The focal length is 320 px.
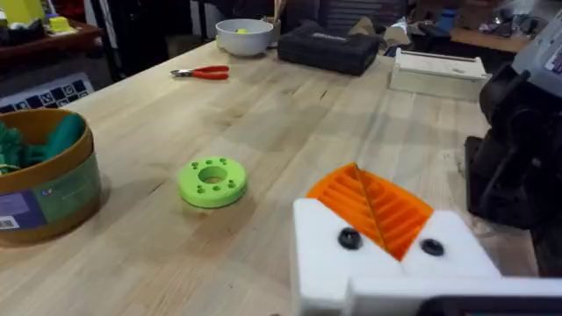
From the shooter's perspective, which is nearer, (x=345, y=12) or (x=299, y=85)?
(x=299, y=85)

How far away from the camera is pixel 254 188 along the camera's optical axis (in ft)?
1.426

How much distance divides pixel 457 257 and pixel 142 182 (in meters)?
0.412

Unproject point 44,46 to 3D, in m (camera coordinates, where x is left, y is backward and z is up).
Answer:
(0.917, -1.252, 0.451)

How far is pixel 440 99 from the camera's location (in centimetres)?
68.9

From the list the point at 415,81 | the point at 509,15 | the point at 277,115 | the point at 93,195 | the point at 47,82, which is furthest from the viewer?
the point at 509,15

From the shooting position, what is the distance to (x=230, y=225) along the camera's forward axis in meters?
0.379

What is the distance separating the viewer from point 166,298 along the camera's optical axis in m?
0.303

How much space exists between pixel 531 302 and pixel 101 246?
0.376 m

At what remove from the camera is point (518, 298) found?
8.0cm

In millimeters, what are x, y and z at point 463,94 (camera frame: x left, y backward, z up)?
(-397, -688, 144)

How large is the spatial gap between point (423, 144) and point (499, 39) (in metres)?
1.325

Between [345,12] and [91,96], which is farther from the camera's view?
[345,12]

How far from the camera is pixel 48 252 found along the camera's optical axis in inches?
13.34

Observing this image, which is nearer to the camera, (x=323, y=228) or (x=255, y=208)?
(x=323, y=228)

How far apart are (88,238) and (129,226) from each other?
43 millimetres

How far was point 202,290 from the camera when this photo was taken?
0.310 m

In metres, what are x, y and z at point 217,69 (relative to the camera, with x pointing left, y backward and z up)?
(0.146, -0.764, 0.219)

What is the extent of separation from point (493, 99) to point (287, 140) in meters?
0.288

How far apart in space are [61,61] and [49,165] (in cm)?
159.7

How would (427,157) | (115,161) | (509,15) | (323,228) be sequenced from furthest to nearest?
1. (509,15)
2. (427,157)
3. (115,161)
4. (323,228)

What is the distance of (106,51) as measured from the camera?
1.719 meters

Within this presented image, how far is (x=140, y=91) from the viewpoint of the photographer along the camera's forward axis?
669 mm
